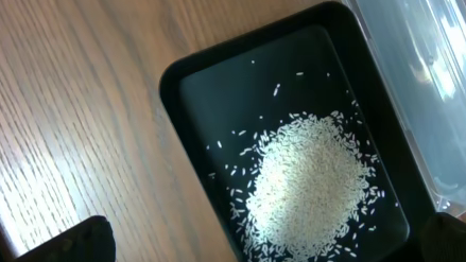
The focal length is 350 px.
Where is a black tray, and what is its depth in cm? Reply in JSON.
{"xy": [199, 101], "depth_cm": 30.6}
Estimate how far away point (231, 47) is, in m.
0.298
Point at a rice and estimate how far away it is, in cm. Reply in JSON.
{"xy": [307, 189], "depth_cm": 33.1}
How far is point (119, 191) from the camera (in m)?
0.287
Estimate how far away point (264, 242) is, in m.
0.319
